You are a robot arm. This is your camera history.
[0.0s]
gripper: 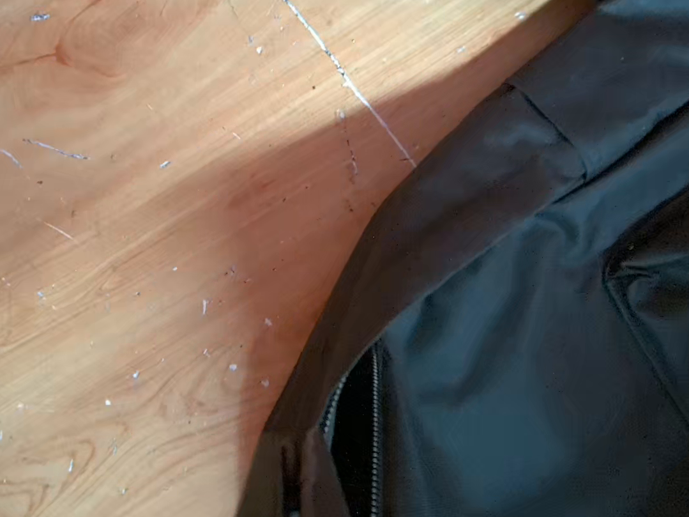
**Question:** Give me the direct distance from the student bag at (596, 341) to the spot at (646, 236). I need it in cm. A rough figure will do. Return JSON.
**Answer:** {"answer_cm": 5}

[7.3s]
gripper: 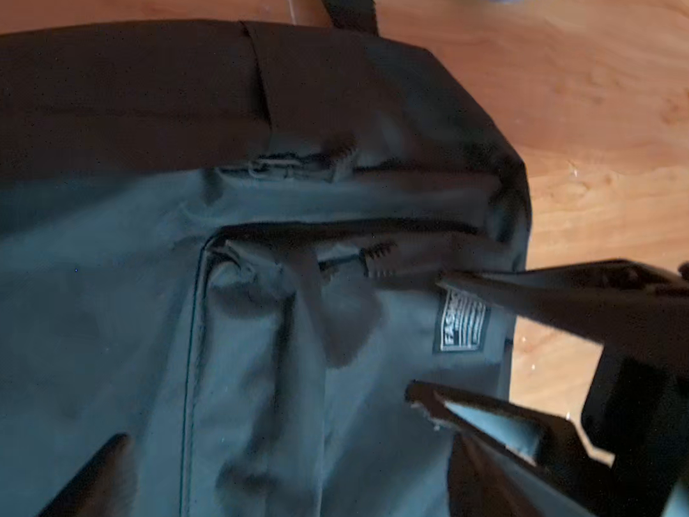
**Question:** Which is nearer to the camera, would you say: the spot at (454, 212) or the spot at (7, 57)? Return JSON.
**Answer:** {"answer": "spot at (7, 57)"}

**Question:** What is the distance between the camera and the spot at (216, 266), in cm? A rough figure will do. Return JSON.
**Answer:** {"answer_cm": 18}

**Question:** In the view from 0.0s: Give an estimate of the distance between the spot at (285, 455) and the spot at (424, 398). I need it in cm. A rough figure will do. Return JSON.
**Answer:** {"answer_cm": 14}

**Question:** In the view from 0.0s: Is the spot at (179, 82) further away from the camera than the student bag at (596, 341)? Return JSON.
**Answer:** {"answer": false}

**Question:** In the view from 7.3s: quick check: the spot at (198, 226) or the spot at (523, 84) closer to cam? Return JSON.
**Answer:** {"answer": "spot at (198, 226)"}

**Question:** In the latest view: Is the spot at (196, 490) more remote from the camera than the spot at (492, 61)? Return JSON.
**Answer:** {"answer": false}

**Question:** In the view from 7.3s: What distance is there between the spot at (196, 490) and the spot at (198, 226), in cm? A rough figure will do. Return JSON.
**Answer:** {"answer_cm": 11}

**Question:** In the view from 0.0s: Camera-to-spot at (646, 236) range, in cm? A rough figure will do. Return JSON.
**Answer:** {"answer_cm": 23}

